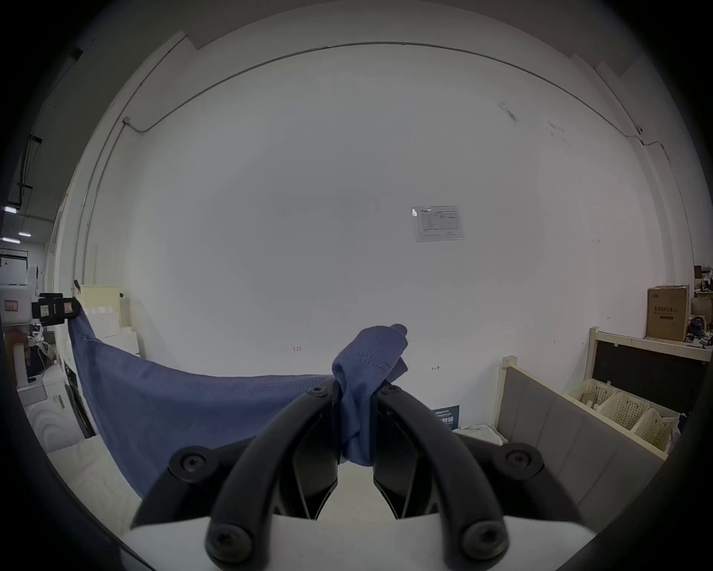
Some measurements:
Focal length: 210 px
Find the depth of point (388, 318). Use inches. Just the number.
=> 34.4
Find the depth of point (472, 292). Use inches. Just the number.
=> 33.4
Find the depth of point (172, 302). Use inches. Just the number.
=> 38.1
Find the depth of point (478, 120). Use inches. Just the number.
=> 33.7
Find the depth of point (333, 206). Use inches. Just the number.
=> 35.5
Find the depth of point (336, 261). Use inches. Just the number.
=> 35.3
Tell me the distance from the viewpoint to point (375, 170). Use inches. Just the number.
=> 35.1
